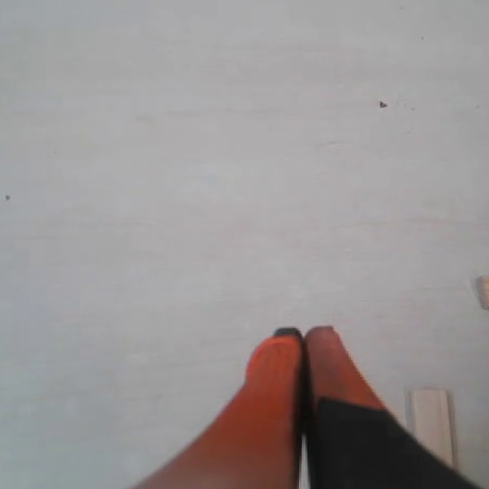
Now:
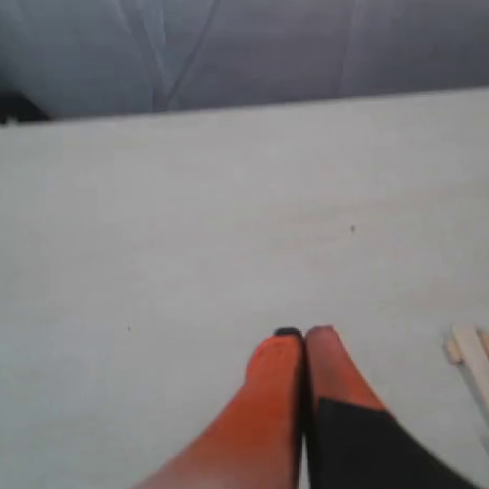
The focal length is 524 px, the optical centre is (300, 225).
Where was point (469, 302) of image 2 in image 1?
out of view
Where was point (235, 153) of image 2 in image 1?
out of view
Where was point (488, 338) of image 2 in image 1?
out of view
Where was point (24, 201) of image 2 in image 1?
out of view
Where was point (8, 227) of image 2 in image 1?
out of view
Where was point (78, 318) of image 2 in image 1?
out of view
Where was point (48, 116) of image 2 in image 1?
out of view
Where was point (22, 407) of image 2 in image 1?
out of view
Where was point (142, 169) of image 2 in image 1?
out of view
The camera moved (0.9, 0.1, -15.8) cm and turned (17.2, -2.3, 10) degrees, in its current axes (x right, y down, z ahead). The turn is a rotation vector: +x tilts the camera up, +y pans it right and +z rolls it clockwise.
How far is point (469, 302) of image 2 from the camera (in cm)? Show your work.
Match in image 1: out of view, so can't triangulate
Depth by eye ≈ 47.3 cm
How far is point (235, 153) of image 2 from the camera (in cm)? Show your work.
Match in image 1: out of view, so can't triangulate
Depth by eye ≈ 56.7 cm
